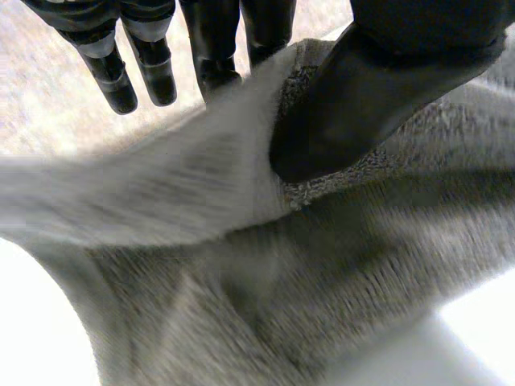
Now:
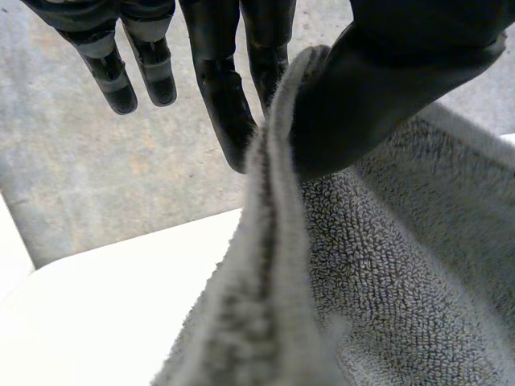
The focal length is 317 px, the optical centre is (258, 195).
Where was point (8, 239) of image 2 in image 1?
out of view
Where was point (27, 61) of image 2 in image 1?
out of view
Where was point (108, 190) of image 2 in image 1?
[70, 116]
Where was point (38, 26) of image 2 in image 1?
out of view
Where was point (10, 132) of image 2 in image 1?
out of view
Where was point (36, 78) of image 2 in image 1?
out of view
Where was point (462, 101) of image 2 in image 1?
out of view
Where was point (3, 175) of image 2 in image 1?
out of view
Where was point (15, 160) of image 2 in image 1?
out of view
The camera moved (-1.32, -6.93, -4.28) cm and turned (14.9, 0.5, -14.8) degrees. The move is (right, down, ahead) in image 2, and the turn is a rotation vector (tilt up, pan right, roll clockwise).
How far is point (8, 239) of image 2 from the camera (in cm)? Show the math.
Match in image 1: out of view, so can't triangulate
Depth by eye ≈ 59.0 cm
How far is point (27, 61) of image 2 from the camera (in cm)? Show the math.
Match in image 1: out of view, so can't triangulate
Depth by eye ≈ 57.7 cm
